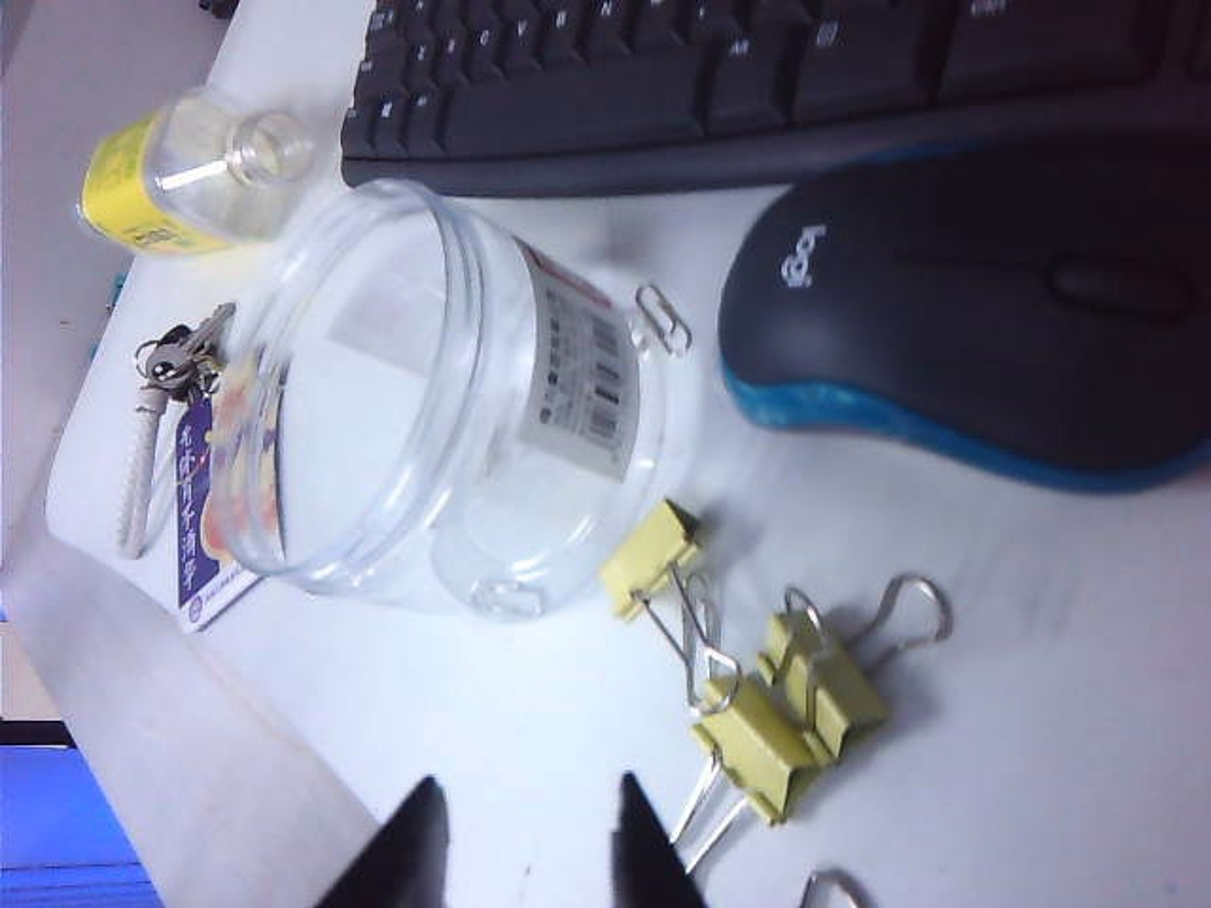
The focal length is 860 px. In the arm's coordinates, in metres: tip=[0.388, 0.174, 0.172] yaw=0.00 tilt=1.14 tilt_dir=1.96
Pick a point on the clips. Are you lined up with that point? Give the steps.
Clips: pixel (767, 708)
Spot straight below the gripper: (881, 826)
Offset right in the picture ≈ -0.016 m
Offset up in the picture ≈ 0.020 m
Picture right, in the arm's axes = (cos(yaw), sin(yaw)) = (cos(0.00), sin(0.00)) = (1.000, 0.000)
Picture up, in the arm's axes = (-sin(yaw), cos(yaw)) = (0.000, 1.000)
Move = offset right * picture right + offset up * picture up = -0.016 * (1.000, 0.000) + 0.020 * (0.000, 1.000) = (-0.016, 0.020) m
New position = tip + move = (0.388, 0.174) + (-0.016, 0.020) = (0.372, 0.194) m
Distance to move = sqrt((-0.016)^2 + 0.020^2) = 0.026 m
Lined up (within 0.02 m)? 0.026 >= 0.02, so no
